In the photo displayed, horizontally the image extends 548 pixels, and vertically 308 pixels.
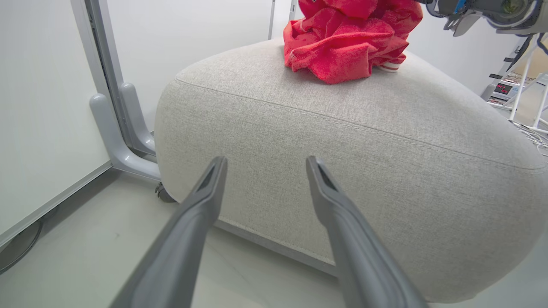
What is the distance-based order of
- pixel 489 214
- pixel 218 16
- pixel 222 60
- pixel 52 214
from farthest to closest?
pixel 218 16, pixel 52 214, pixel 222 60, pixel 489 214

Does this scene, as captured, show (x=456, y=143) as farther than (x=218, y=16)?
No

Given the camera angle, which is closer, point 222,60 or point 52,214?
point 222,60

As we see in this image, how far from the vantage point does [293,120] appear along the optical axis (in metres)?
0.248

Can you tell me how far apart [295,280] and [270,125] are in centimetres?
32.2

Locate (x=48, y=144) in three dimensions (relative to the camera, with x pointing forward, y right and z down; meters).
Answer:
(0.368, -0.414, -0.005)

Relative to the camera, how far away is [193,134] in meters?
0.292

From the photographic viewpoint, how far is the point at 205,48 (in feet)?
2.486

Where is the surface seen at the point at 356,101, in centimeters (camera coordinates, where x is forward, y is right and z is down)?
(25.0, 10.1, -5.6)

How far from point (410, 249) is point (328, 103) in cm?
20.0

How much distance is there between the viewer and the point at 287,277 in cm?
40.2

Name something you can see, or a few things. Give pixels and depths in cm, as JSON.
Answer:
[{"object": "clothing", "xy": [347, 38], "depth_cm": 24.4}]

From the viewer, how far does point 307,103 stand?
0.828 feet

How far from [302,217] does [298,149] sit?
0.326ft

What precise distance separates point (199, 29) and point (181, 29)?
93mm

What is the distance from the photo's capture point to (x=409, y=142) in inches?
8.65

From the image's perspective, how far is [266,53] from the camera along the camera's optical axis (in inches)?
14.24

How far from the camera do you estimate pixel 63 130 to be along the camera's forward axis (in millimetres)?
390
